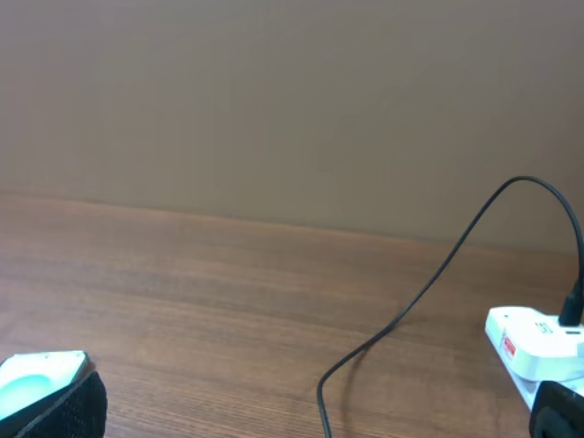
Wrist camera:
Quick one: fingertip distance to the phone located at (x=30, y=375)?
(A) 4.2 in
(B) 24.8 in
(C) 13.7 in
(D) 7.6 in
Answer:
(C) 13.7 in
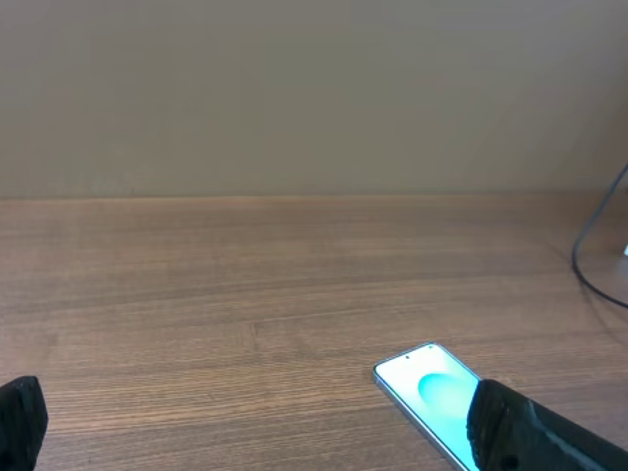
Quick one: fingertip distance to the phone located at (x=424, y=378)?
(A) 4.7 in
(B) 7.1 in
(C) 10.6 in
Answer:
(C) 10.6 in
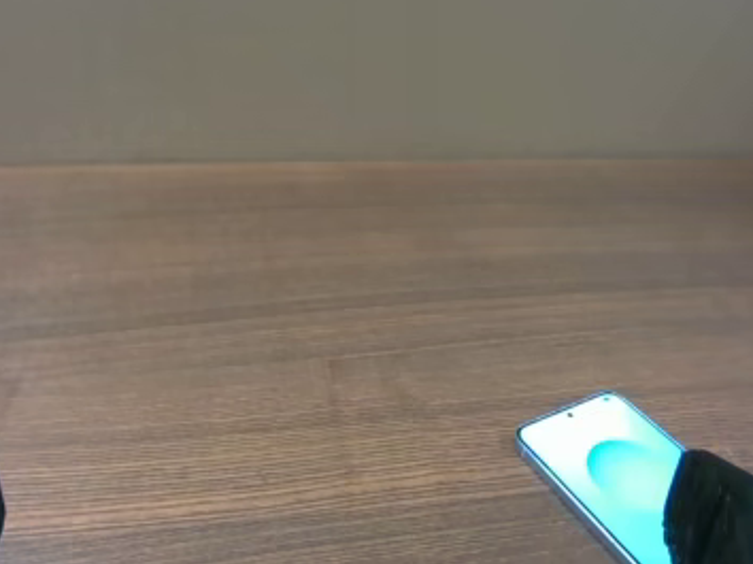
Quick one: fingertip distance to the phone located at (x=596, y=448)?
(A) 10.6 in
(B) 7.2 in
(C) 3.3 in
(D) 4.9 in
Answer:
(A) 10.6 in
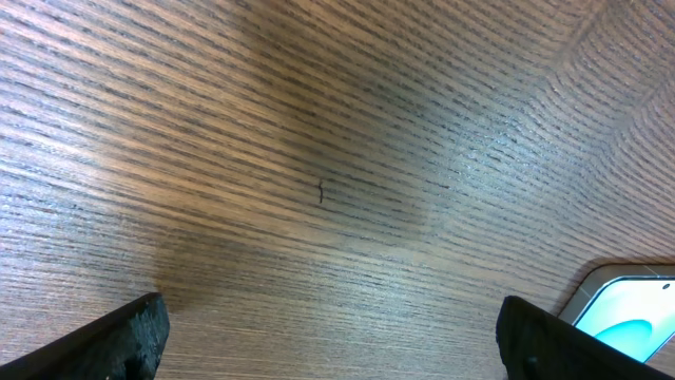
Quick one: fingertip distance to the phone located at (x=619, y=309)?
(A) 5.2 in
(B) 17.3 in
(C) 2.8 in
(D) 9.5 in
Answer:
(A) 5.2 in
